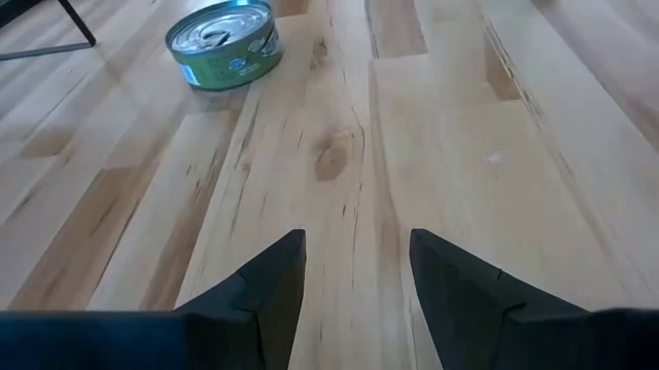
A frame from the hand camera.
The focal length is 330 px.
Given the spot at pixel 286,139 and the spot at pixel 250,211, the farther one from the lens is the spot at pixel 286,139.
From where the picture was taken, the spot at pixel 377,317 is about 12.7 cm away.
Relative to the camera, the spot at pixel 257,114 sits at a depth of 22.5 cm.
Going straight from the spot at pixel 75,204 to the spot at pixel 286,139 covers 13.2 cm.
